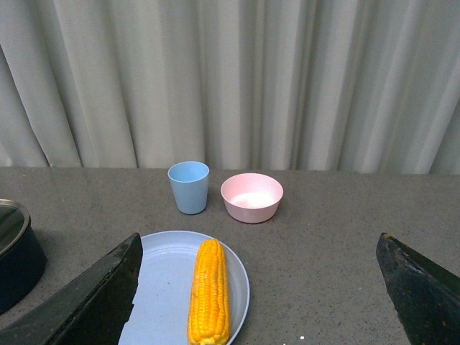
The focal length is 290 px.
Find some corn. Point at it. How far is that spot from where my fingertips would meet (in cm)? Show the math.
Where the fingertips would meet: at (252, 240), depth: about 10.0 cm
Corn: at (210, 305), depth: about 32.8 cm
Ahead = object depth - fingertip depth = 32.8 - 10.0 = 22.8 cm
Right of the fingertips: about -3.1 cm
Down from the fingertips: about 12.6 cm
Total distance = sqrt(ahead^2 + right^2 + down^2) = sqrt(22.8^2 + (-3.1)^2 + 12.6^2) = 26.2 cm
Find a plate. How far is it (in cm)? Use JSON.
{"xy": [159, 319], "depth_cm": 36.5}
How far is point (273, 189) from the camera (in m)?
0.573
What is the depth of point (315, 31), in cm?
58.3
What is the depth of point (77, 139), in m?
0.700
